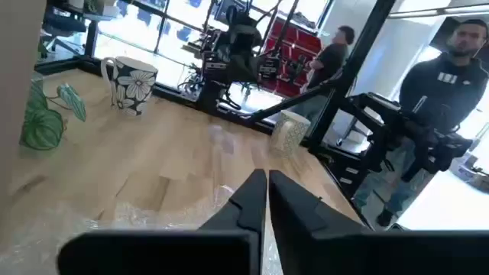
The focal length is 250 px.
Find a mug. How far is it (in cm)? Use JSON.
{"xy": [131, 84], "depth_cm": 47.3}
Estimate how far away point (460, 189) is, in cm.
272.5
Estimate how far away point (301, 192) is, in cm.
8.1
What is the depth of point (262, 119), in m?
0.71
